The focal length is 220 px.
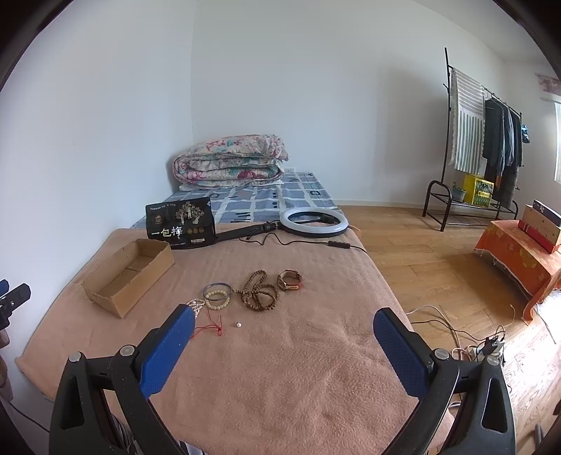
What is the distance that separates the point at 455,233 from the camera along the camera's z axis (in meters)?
1.424

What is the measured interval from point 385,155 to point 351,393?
6.297 ft

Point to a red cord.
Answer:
(211, 326)

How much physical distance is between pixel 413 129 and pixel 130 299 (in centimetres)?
225.8

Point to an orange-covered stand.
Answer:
(519, 259)

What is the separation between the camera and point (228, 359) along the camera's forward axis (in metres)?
0.324

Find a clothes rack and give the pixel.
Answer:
(447, 128)

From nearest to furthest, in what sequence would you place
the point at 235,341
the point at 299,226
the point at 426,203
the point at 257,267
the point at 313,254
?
1. the point at 235,341
2. the point at 257,267
3. the point at 313,254
4. the point at 299,226
5. the point at 426,203

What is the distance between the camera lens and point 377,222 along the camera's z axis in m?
1.600

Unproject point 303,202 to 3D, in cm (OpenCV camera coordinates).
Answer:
(11.2, -20.1, 106.0)

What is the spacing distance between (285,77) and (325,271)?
1.606m

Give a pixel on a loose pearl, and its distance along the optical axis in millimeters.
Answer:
[238, 324], 389 millimeters

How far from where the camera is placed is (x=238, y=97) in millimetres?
1418

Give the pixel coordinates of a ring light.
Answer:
(313,223)

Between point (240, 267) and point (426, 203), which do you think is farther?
point (426, 203)

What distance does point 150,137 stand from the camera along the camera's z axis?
3.140ft

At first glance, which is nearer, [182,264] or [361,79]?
[182,264]

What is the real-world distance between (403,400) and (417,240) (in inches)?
54.07

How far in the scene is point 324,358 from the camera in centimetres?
32.3

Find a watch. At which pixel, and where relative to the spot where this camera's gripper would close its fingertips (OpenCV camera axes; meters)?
[289,281], offset (0.019, 0.055, 0.379)

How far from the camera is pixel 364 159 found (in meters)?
1.698

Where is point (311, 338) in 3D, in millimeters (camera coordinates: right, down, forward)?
(55, 175, 364)

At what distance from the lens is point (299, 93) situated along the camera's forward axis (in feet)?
4.658
